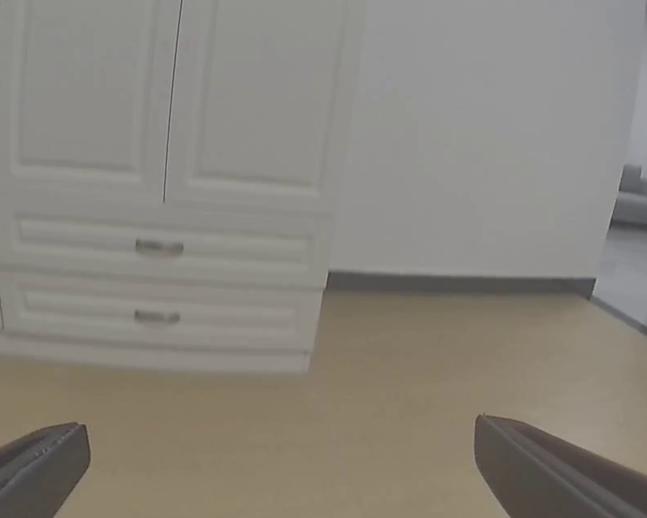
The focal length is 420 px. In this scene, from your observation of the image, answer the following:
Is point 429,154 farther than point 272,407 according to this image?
Yes

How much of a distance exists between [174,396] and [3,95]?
2.575 feet

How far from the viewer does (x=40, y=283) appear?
858mm

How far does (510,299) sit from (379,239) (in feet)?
2.419

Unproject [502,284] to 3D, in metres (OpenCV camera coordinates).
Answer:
(0.830, 0.126, 1.906)

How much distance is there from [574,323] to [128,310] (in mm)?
1751

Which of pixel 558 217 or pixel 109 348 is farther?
pixel 558 217

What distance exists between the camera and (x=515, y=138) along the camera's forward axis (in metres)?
1.665

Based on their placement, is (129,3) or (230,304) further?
(230,304)

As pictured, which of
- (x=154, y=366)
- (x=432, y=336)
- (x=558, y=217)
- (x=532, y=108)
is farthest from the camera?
(x=558, y=217)

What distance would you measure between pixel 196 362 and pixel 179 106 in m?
0.627

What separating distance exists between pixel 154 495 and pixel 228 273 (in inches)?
19.60

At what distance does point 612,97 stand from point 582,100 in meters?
0.223

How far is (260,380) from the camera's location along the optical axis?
1.069 metres

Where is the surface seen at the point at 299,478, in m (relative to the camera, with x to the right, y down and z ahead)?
(-0.040, 0.434, 0.788)

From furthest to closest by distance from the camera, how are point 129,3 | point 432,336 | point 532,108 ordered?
point 532,108
point 432,336
point 129,3

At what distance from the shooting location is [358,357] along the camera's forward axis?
1259 millimetres

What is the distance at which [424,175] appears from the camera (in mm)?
1613

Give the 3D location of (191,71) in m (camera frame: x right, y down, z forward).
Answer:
(-0.267, -0.387, 0.788)

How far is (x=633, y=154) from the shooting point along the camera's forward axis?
15.605ft

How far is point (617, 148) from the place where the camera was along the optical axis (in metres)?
1.849

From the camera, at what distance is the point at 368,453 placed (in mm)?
884

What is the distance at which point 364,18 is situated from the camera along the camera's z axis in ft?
2.733
